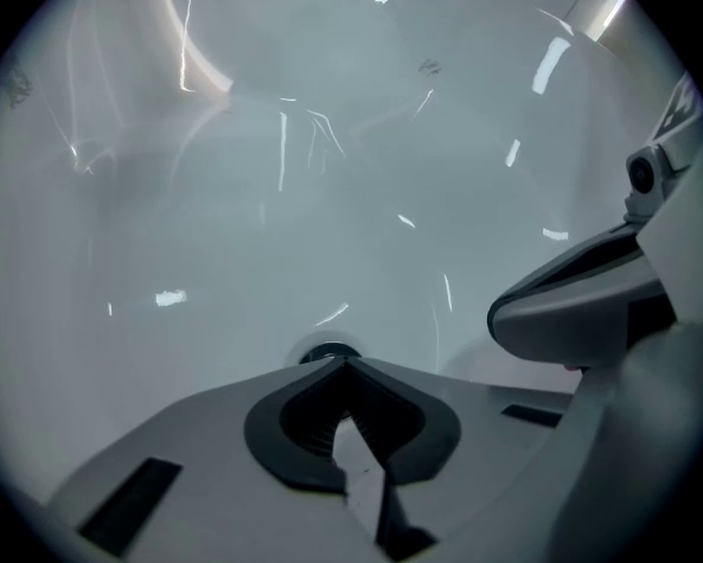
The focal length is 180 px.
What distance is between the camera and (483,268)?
192 mm

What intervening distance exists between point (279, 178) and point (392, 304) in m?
0.205

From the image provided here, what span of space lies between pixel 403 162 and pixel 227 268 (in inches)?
10.63

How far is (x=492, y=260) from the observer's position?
0.188 metres

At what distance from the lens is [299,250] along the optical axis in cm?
16.8

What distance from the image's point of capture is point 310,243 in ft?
0.576

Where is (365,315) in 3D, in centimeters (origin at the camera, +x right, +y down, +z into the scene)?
(1.4, 3.3, 16.8)

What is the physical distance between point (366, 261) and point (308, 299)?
0.251ft

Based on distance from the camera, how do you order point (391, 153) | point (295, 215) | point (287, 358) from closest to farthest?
point (287, 358), point (295, 215), point (391, 153)

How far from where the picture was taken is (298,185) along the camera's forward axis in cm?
20.3

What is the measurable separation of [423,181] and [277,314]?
249 millimetres

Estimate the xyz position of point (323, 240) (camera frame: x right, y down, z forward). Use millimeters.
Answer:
(-30, -44, 183)

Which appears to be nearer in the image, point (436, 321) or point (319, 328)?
point (319, 328)

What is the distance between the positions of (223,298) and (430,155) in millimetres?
302

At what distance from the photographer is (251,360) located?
0.116 meters

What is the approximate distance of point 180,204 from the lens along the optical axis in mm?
132

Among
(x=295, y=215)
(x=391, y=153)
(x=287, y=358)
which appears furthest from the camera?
(x=391, y=153)

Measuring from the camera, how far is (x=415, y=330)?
17.9 cm

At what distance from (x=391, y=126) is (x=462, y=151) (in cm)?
11.9

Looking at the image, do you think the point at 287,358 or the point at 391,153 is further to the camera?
the point at 391,153

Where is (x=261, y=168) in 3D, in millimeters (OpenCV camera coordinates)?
(-117, -147, 193)

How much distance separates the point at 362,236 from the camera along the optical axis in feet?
0.667
